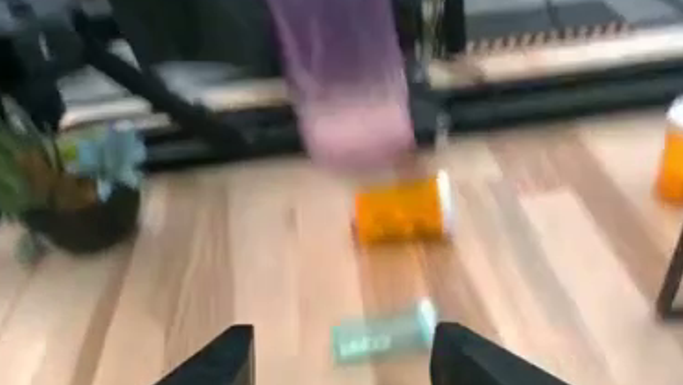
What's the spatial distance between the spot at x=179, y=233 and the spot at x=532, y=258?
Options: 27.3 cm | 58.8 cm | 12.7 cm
27.3 cm
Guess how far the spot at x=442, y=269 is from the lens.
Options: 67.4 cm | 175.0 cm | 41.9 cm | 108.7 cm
41.9 cm
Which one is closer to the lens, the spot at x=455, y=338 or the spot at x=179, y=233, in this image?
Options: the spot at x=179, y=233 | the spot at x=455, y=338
the spot at x=455, y=338
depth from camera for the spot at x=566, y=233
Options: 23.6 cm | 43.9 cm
43.9 cm
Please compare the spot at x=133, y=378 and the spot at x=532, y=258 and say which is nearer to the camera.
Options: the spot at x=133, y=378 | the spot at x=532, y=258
the spot at x=133, y=378
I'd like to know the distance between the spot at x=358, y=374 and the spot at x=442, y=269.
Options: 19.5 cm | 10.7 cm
10.7 cm
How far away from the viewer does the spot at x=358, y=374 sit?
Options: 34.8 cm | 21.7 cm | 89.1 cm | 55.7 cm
34.8 cm
